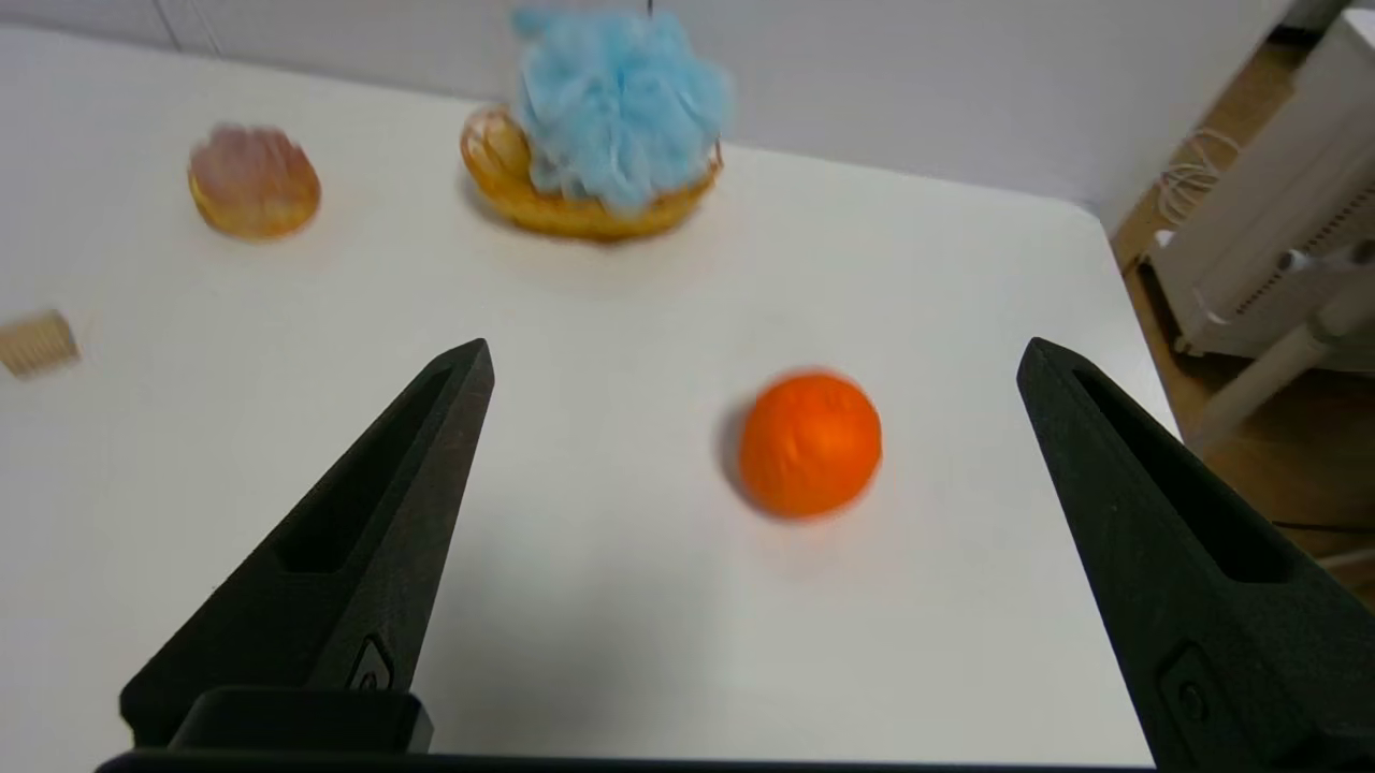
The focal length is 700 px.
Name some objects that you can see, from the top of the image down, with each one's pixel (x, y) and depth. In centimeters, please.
- blue mesh bath sponge: [617, 108], 41.6 cm
- yellow wicker basket: [495, 151], 46.9 cm
- small wooden block: [42, 341], 38.7 cm
- orange ball: [810, 443], 33.2 cm

